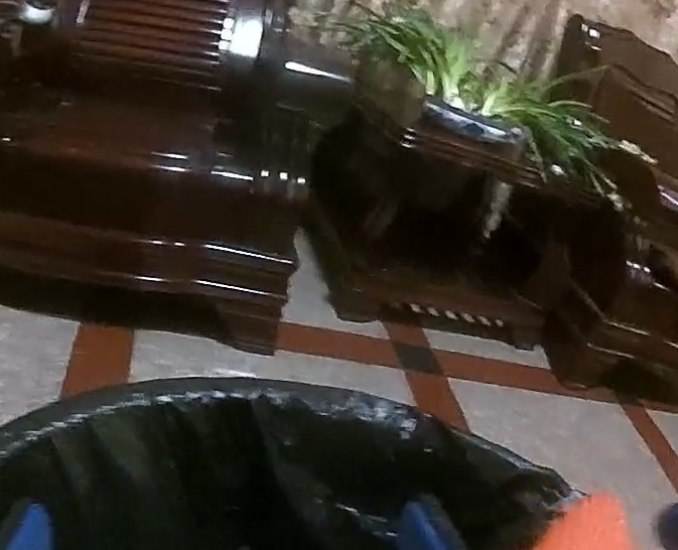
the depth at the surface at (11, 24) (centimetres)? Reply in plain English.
From the viewpoint of this photo, the surface at (11, 24) is 105.5 cm away.
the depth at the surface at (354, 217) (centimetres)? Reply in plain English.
From the viewpoint of this photo, the surface at (354, 217) is 154.2 cm away.
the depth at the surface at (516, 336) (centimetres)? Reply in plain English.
From the viewpoint of this photo, the surface at (516, 336) is 168.1 cm away.
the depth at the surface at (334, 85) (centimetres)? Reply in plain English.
From the viewpoint of this photo, the surface at (334, 85) is 108.0 cm away.
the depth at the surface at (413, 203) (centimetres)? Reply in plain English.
From the viewpoint of this photo, the surface at (413, 203) is 145.5 cm away.
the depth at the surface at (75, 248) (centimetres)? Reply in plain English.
From the viewpoint of this photo, the surface at (75, 248) is 110.8 cm away.
